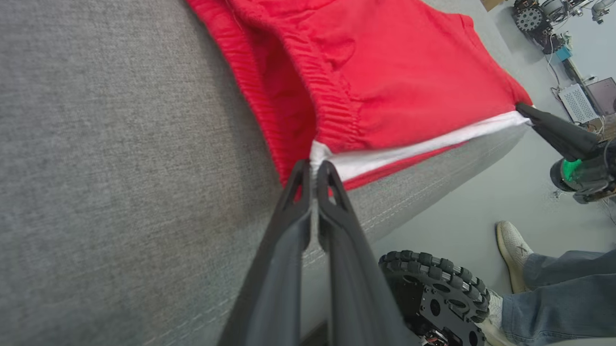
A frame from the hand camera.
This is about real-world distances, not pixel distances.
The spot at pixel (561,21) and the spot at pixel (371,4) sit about 117 inches from each other.
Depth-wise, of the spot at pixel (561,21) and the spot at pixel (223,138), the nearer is the spot at pixel (223,138).
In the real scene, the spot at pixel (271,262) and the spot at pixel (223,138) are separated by 3 inches, point to point.
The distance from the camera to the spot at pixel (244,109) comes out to 6 inches.
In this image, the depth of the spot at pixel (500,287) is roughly 32 inches.
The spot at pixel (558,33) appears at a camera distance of 86 inches.
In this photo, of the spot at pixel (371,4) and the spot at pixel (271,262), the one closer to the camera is the spot at pixel (271,262).
